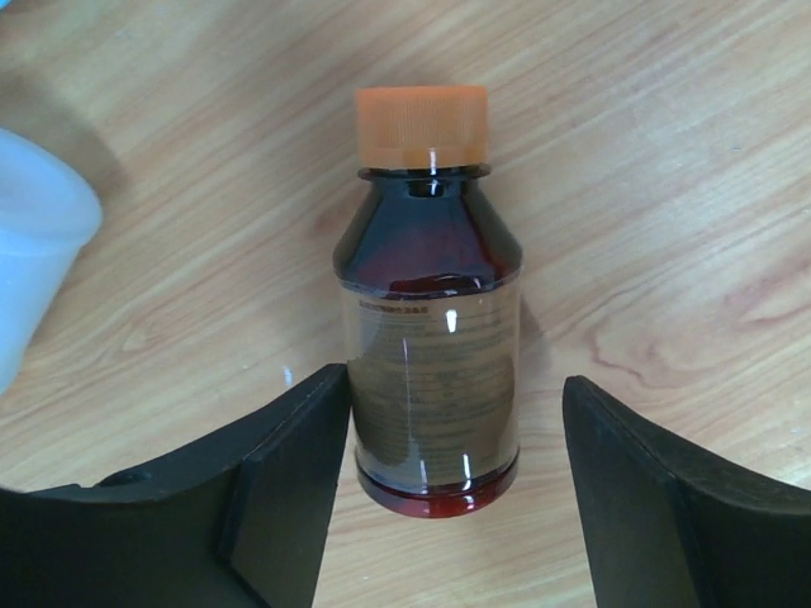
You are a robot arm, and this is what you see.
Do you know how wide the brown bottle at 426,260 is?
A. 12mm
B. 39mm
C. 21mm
B. 39mm
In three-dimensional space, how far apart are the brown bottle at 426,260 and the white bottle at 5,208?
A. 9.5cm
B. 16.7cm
A. 9.5cm
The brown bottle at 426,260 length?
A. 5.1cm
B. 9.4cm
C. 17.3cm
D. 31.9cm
B. 9.4cm
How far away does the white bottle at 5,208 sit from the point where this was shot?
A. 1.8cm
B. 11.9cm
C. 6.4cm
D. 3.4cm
B. 11.9cm
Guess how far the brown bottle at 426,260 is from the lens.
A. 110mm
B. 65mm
A. 110mm
